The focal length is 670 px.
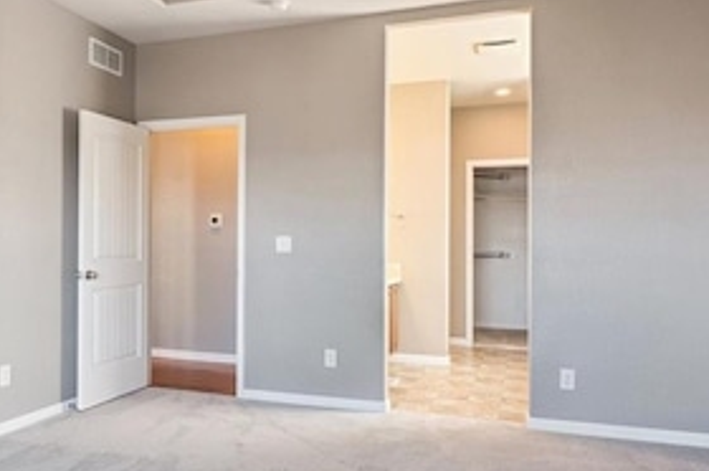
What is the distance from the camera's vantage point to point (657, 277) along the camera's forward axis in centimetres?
425

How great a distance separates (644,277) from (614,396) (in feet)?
2.43

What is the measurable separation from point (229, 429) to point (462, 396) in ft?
6.52

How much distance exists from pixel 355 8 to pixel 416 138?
2.42 m

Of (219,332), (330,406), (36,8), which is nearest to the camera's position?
(36,8)

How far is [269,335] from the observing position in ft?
16.0

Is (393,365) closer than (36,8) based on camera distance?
No

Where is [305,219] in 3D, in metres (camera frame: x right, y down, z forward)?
(-0.39, -0.12, 4.84)

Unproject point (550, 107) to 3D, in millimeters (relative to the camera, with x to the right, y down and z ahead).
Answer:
(1180, -800, 4388)

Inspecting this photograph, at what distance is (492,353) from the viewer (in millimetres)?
7362

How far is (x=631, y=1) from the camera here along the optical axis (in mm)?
4297

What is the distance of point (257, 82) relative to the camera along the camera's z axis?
4945 mm

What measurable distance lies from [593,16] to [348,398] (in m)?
2.94

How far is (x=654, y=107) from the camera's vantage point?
14.0 feet

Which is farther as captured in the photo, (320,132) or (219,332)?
(219,332)

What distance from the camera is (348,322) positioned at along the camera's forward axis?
476 cm

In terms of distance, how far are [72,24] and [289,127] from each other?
1683 mm

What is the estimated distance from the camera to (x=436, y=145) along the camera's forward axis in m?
6.82

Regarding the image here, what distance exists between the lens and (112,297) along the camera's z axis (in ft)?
15.4

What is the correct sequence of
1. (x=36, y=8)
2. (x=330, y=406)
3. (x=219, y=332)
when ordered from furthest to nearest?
1. (x=219, y=332)
2. (x=330, y=406)
3. (x=36, y=8)

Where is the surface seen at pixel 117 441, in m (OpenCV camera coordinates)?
(-1.39, 1.19, 3.71)

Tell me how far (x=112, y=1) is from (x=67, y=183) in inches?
49.3
